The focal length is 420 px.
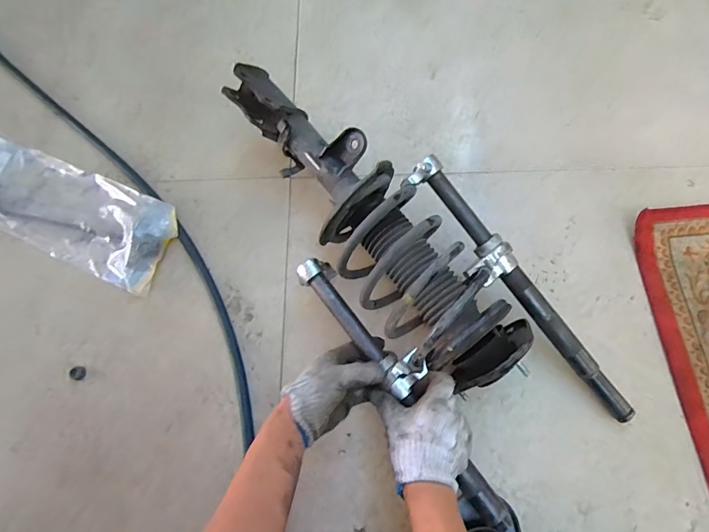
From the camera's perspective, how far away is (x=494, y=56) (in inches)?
31.25

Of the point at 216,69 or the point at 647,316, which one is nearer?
the point at 647,316

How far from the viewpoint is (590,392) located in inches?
22.75

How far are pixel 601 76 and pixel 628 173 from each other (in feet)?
0.694

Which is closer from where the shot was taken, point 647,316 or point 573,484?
point 573,484

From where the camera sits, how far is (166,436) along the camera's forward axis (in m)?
0.605

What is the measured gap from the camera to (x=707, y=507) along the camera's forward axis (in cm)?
51.6

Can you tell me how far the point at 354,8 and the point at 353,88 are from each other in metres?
0.214

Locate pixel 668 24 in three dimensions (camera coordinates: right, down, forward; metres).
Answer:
(0.653, -0.503, 0.807)

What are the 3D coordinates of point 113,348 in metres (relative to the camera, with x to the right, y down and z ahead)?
(-0.351, 0.121, 0.654)

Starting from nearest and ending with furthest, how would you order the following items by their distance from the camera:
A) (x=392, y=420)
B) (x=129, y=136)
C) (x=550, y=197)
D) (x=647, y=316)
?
(x=392, y=420) < (x=647, y=316) < (x=550, y=197) < (x=129, y=136)

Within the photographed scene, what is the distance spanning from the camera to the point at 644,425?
552mm

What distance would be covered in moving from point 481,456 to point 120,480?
485mm

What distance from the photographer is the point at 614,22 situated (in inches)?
31.97

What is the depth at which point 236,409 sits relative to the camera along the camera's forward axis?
610 mm

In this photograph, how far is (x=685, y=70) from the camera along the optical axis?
2.512ft

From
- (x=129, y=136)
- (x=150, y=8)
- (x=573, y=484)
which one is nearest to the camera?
(x=573, y=484)

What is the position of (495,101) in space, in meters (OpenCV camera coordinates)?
(0.267, -0.310, 0.761)

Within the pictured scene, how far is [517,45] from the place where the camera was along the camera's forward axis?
2.622ft

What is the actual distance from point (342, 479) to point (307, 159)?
0.456 metres

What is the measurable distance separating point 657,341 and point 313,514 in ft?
1.812

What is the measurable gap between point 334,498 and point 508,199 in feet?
1.754

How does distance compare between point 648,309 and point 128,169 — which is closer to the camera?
point 648,309
